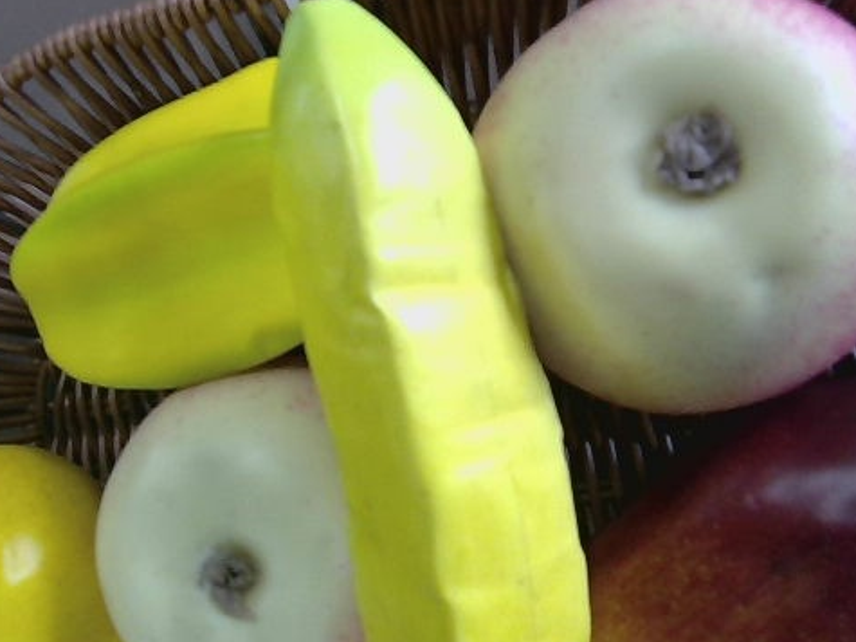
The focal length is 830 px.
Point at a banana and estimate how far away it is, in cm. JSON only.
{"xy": [431, 381], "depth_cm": 12.7}
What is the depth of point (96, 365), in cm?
18.8
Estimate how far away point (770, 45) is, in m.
0.128
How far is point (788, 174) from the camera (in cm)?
12.5
